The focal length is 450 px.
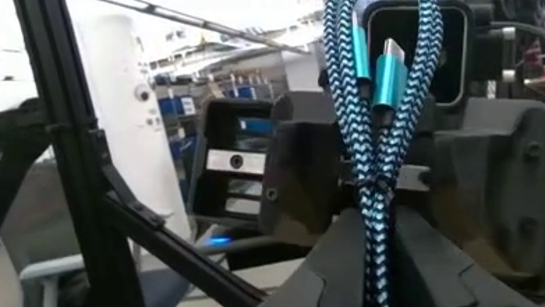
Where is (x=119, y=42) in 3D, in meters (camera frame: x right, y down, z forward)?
(-1.341, -0.985, 4.151)

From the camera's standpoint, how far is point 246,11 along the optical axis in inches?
193.48

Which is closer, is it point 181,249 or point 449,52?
point 449,52

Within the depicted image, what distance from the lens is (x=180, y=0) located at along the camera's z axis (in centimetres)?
471.6

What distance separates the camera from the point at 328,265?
0.07 m

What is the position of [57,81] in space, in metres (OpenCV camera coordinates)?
(-0.189, -0.064, 0.421)

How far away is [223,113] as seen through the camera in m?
0.20

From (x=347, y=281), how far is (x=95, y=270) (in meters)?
0.42

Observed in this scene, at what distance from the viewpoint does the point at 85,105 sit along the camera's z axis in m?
0.43

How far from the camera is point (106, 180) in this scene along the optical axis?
1.410 feet

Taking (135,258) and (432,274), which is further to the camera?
(135,258)

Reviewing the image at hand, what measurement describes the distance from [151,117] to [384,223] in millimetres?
4313

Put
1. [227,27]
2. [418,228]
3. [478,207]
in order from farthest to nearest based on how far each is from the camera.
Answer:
[227,27], [478,207], [418,228]

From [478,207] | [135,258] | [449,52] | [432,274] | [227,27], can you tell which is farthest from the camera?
[227,27]

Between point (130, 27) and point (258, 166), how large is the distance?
436.8 centimetres

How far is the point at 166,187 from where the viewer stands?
4242mm

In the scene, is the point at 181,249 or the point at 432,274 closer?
the point at 432,274

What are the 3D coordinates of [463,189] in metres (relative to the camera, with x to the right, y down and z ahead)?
(0.058, 0.011, 0.130)

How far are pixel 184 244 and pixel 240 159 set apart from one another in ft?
0.81

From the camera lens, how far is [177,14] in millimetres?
4783

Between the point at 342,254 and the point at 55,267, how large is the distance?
1572 mm

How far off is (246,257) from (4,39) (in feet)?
17.32

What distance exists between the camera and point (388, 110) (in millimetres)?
105
